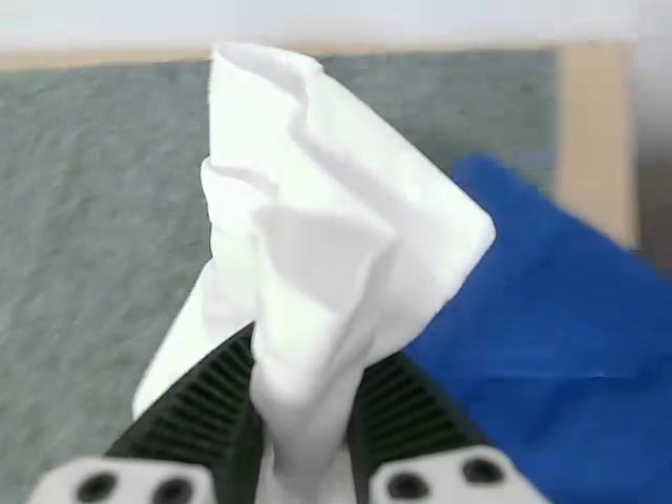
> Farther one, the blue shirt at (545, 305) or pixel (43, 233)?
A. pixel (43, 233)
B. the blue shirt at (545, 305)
A
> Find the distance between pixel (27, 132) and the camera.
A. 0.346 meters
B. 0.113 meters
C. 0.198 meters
A
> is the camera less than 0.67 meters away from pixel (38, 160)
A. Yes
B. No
A
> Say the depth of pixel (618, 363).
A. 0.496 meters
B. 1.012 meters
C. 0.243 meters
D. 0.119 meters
C
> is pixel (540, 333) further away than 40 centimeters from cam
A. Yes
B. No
B
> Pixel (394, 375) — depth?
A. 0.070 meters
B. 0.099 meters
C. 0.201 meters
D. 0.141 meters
B
